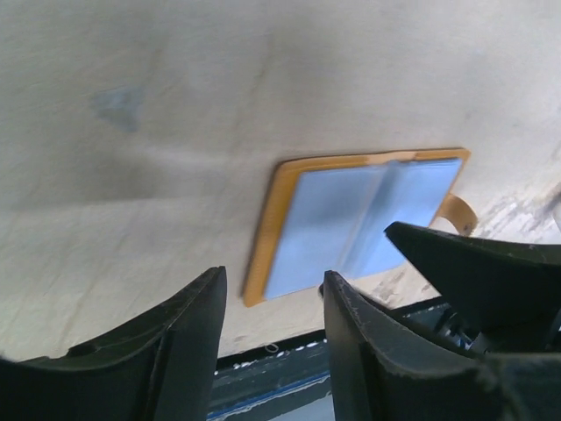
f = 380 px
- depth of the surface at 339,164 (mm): 201
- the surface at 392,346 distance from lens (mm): 74
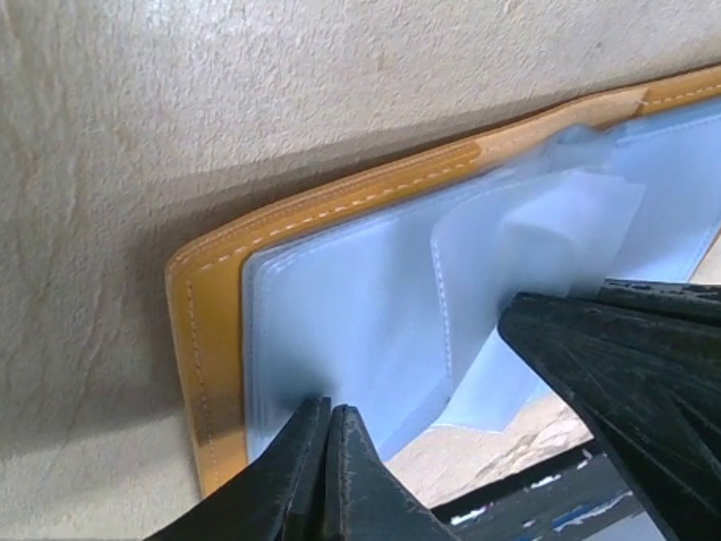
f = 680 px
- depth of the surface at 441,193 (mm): 124
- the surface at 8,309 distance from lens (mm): 100
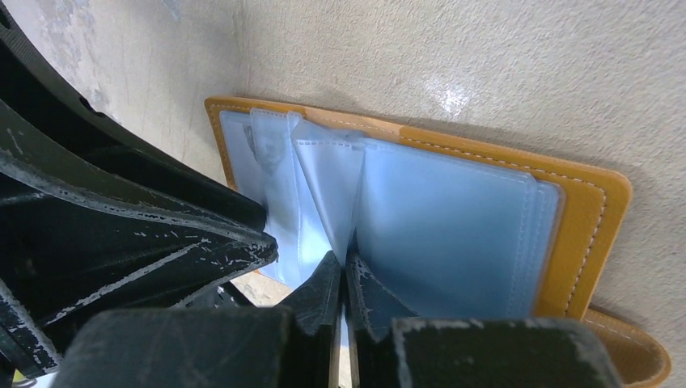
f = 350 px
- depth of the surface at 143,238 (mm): 115
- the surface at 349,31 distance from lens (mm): 108
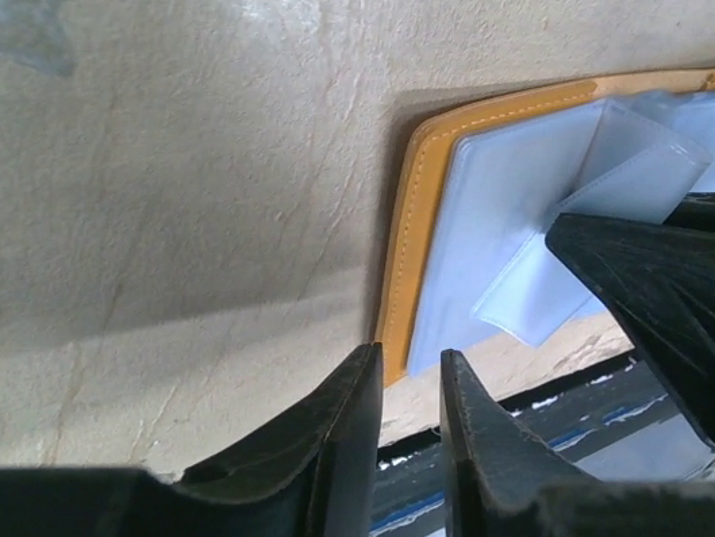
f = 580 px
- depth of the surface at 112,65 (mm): 97
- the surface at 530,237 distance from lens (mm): 170
